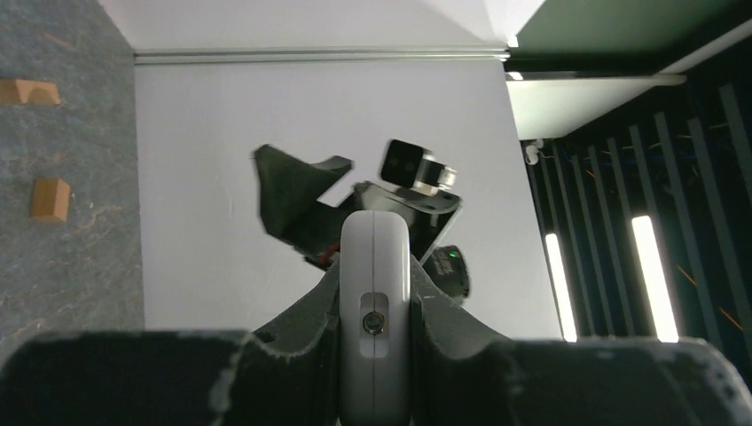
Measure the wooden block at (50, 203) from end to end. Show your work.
True size ≈ 5.3 cm
Edges: (48, 221), (53, 178)
Size in the image = sqrt((53 - 48)^2 + (221 - 178)^2) = 43 px
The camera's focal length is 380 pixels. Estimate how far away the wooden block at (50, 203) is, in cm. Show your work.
Depth = focal length * true size / size in the image = 380 * 5.3 / 43 = 46.8 cm
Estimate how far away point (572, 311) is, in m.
2.537
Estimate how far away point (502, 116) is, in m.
1.043
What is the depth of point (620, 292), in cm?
224.1
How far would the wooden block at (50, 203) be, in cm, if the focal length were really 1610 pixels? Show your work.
Depth = focal length * true size / size in the image = 1610 * 5.3 / 43 = 198.4 cm
